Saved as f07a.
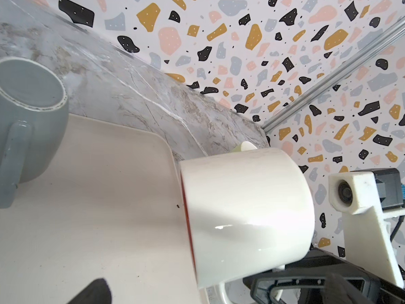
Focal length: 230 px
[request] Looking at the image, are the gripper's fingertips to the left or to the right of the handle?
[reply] right
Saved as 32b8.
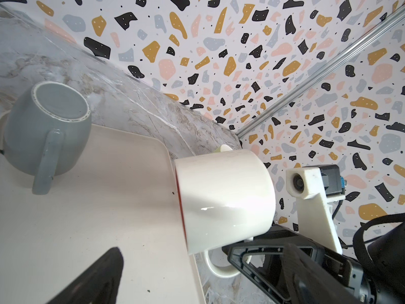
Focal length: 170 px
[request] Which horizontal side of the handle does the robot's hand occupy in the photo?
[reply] right
